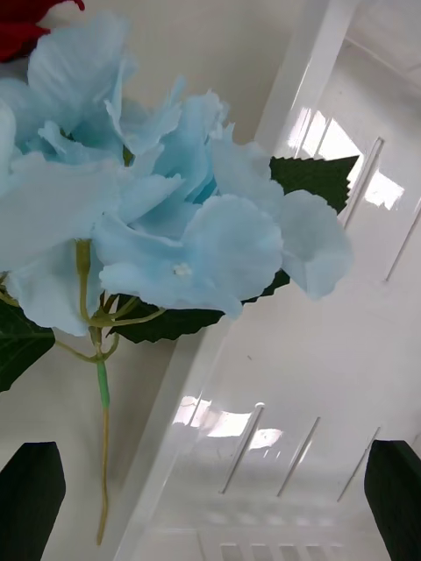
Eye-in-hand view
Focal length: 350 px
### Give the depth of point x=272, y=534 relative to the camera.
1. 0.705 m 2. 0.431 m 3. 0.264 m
3. 0.264 m

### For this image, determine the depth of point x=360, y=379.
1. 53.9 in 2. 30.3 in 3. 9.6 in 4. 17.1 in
3. 9.6 in

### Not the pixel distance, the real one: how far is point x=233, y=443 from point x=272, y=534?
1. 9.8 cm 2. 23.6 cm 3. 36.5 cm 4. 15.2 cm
1. 9.8 cm

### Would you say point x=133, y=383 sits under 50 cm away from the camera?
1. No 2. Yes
2. Yes

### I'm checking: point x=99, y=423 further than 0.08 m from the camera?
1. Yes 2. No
1. Yes

